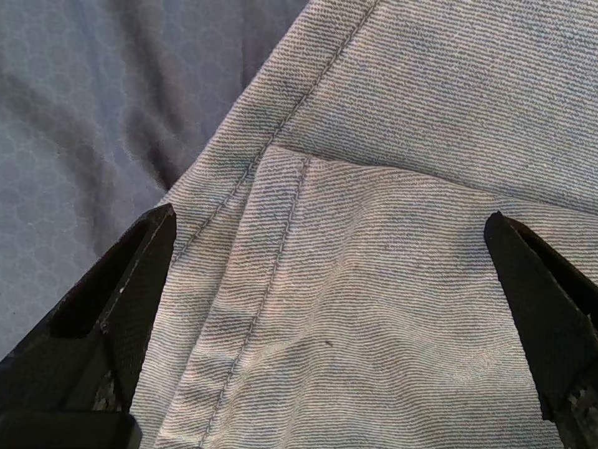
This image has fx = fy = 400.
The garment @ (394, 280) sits 14.0 centimetres from the camera.
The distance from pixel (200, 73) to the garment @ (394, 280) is 9.4 centimetres.
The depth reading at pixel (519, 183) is 13.3 centimetres.
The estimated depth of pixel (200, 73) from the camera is 12.7 centimetres.
